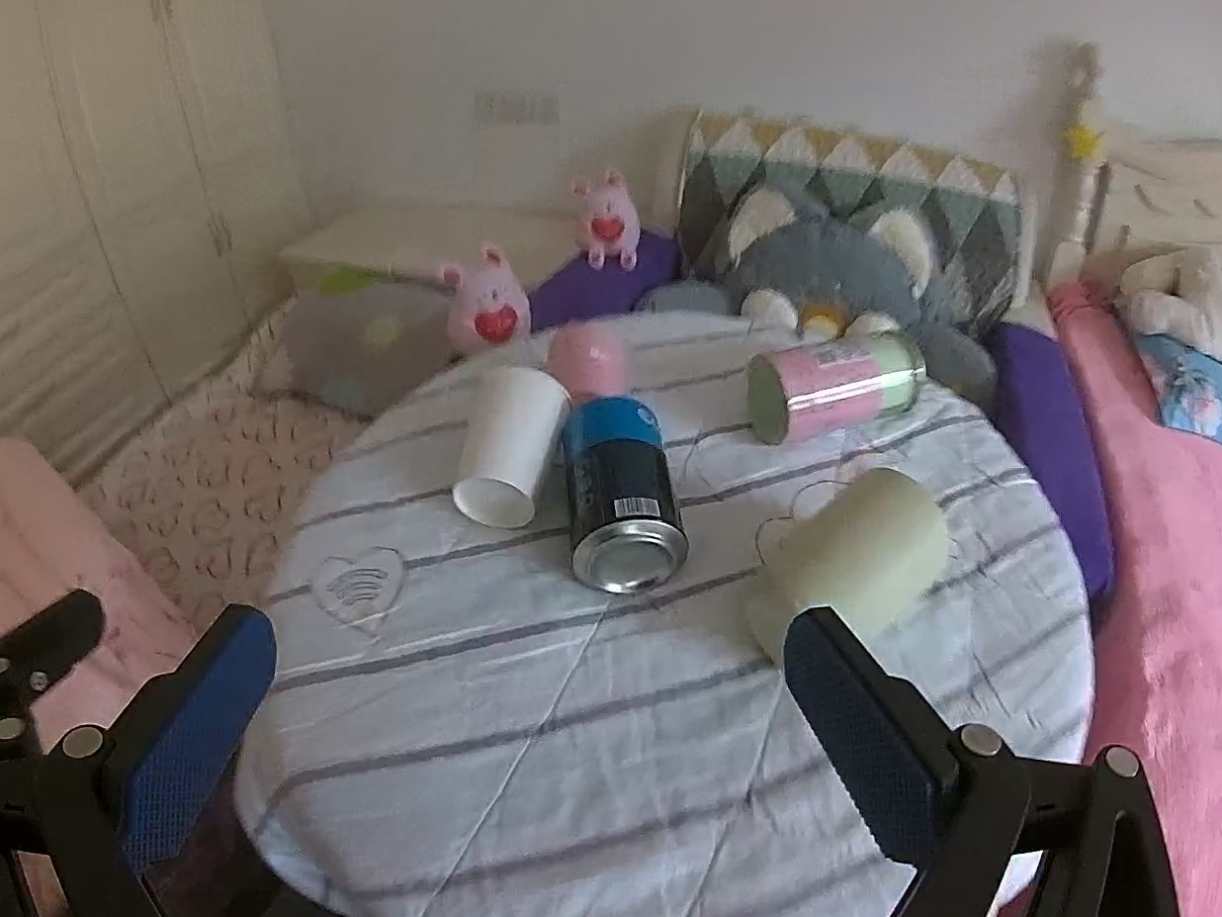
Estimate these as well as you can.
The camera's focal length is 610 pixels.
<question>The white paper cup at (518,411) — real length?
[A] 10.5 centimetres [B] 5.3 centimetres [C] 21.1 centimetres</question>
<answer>[A] 10.5 centimetres</answer>
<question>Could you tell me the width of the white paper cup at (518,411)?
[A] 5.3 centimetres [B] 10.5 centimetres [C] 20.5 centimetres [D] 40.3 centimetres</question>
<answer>[A] 5.3 centimetres</answer>
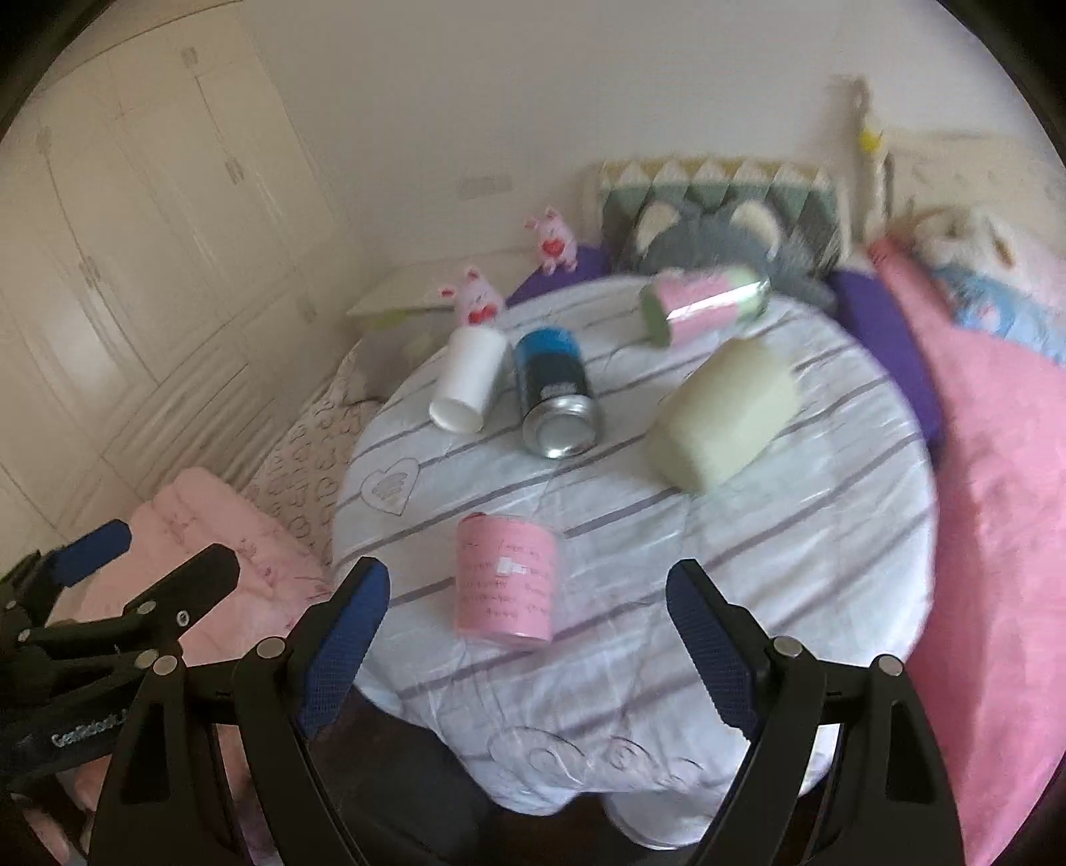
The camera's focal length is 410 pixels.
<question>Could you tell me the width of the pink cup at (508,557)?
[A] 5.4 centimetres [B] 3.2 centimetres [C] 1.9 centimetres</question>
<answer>[A] 5.4 centimetres</answer>
